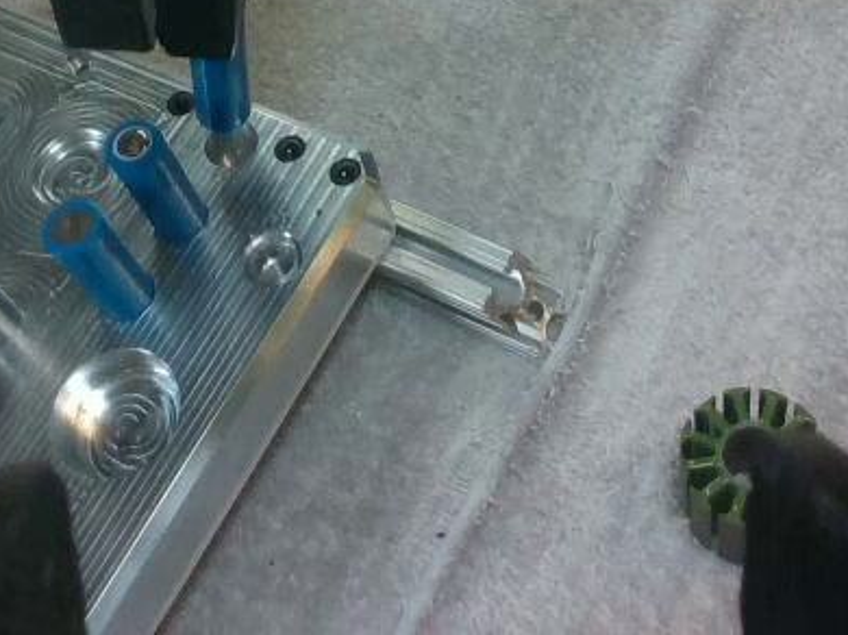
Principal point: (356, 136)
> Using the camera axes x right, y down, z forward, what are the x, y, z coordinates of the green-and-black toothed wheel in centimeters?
10.0, 9.9, 37.0
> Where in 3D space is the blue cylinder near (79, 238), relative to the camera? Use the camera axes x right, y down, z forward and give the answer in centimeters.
-7.9, 2.9, 38.0
